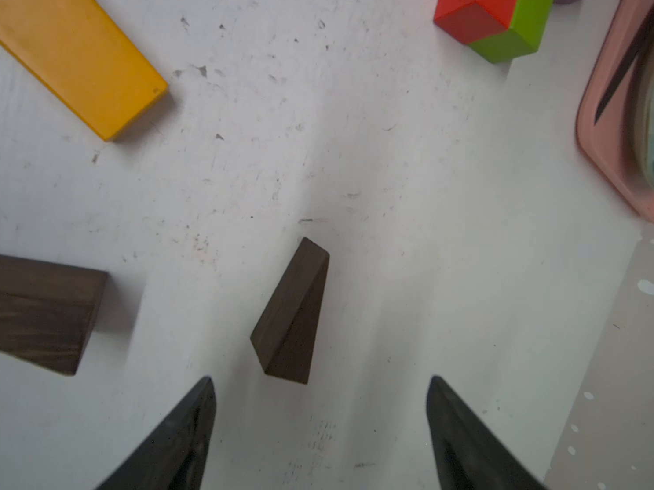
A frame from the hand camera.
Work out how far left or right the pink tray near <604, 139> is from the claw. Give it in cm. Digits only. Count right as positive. +27.0
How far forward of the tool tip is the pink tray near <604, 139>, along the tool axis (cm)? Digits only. 22.9
